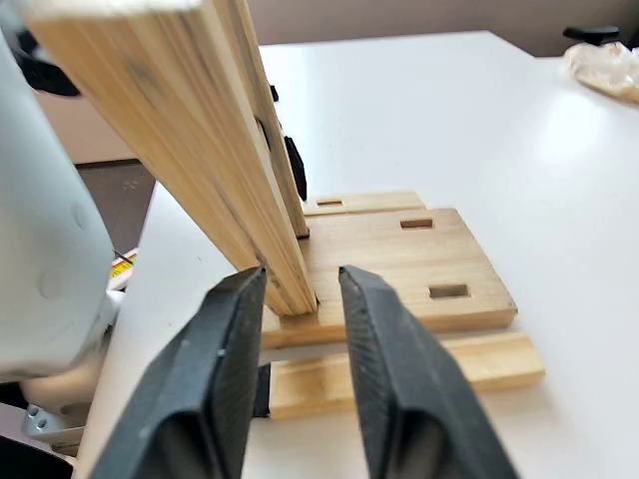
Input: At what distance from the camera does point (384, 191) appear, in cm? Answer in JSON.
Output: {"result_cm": 38.9}
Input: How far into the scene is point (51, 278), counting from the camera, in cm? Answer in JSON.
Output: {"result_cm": 21.2}
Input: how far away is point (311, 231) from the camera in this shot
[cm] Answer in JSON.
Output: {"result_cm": 31.7}
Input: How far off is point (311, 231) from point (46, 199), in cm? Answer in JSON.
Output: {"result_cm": 21.1}
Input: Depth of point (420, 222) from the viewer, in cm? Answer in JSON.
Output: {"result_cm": 32.0}
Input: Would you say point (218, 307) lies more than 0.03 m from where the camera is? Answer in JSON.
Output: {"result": true}
